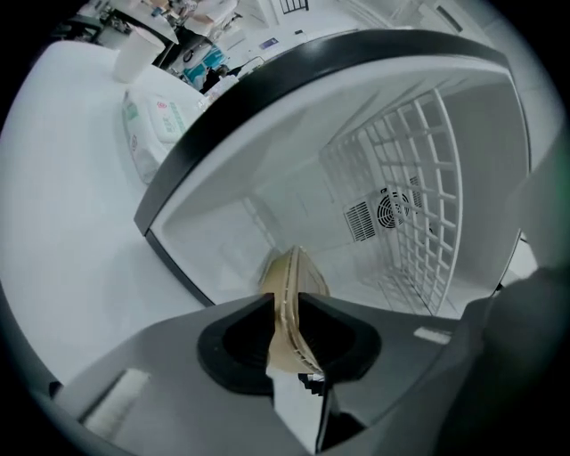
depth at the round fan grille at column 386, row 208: 240 millimetres
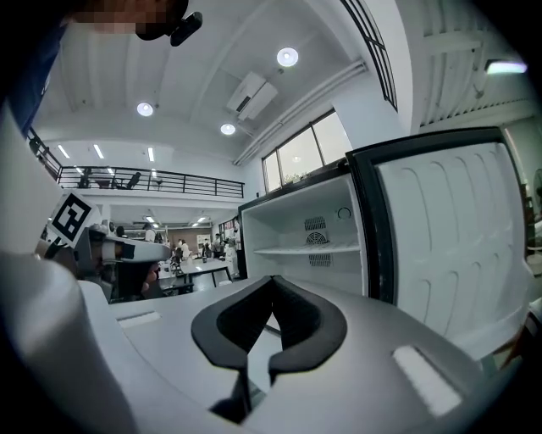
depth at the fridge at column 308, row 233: 507 millimetres
